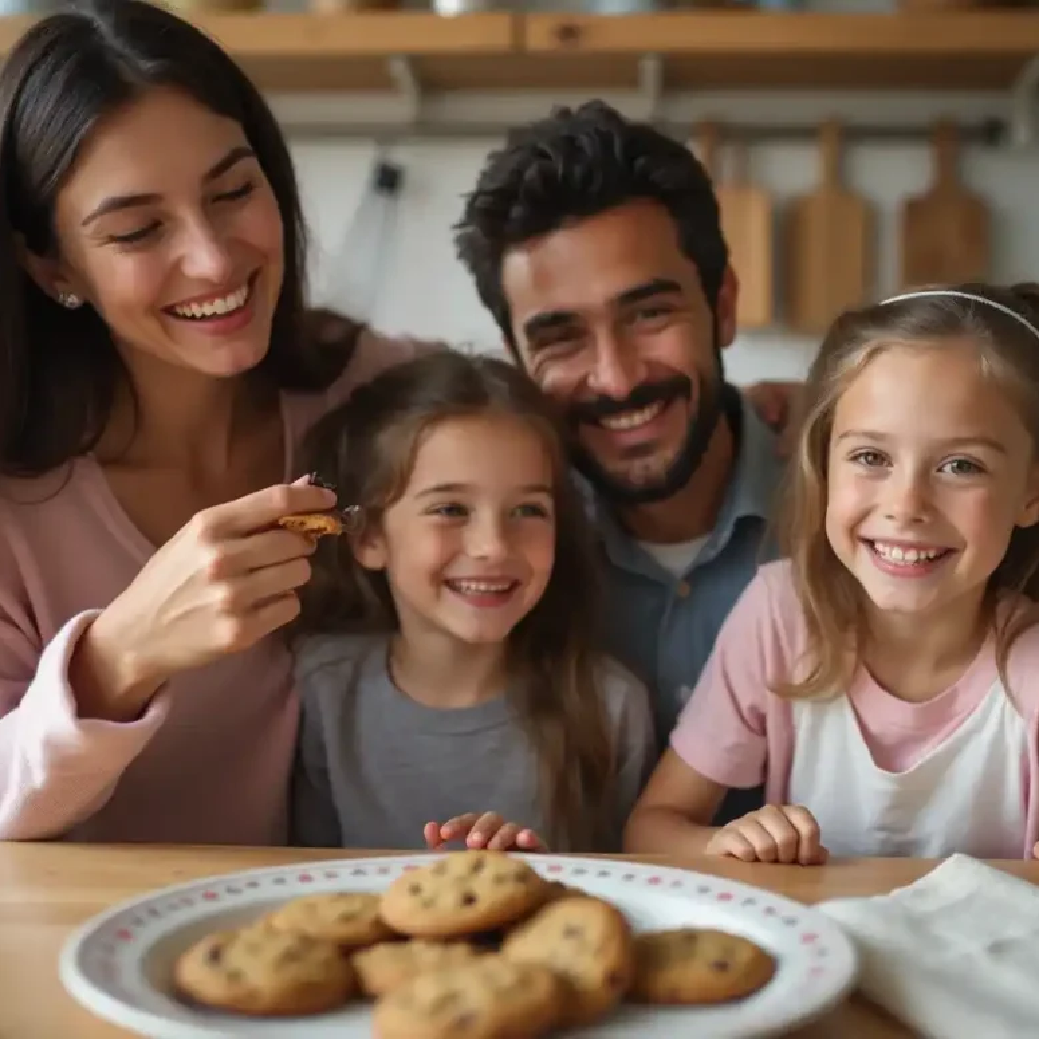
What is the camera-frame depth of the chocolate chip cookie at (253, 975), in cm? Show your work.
Edges: (172, 972), (353, 972)
Actual size across the line of sight ≈ 8.5 cm
Apparent size = 353 - 172 = 181 px
Focal length ≈ 1350 px
Depth = focal length × actual size / apparent size = 1350 × 8.5 / 181 = 63.4 cm
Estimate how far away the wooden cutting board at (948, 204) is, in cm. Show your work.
Edges: (945, 121), (945, 283)
Actual size across the line of sight ≈ 31.8 cm
Apparent size = 283 - 121 = 162 px
Depth = focal length × actual size / apparent size = 1350 × 31.8 / 162 = 265.0 cm
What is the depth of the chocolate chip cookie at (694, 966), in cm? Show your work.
Edges: (634, 966), (775, 966)
Actual size across the line of sight ≈ 6.6 cm
Apparent size = 775 - 634 = 141 px
Depth = focal length × actual size / apparent size = 1350 × 6.6 / 141 = 63.2 cm
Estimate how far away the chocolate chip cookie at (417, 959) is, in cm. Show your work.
Edges: (360, 988), (470, 943)
Actual size across the line of sight ≈ 5.7 cm
Apparent size = √((470 - 360)² + (988 - 943)²) = 119 px
Depth = focal length × actual size / apparent size = 1350 × 5.7 / 119 = 64.7 cm
